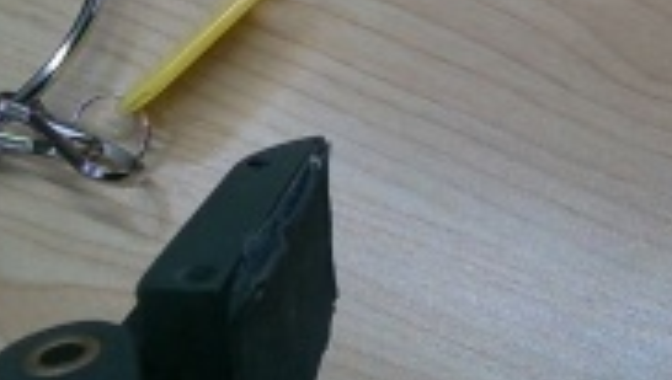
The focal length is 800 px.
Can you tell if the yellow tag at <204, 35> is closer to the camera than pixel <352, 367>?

Nope.

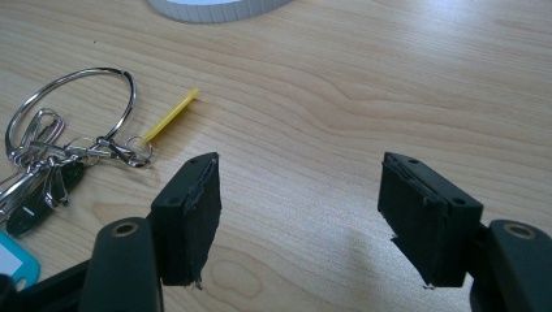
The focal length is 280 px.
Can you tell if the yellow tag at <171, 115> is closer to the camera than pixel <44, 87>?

Yep.

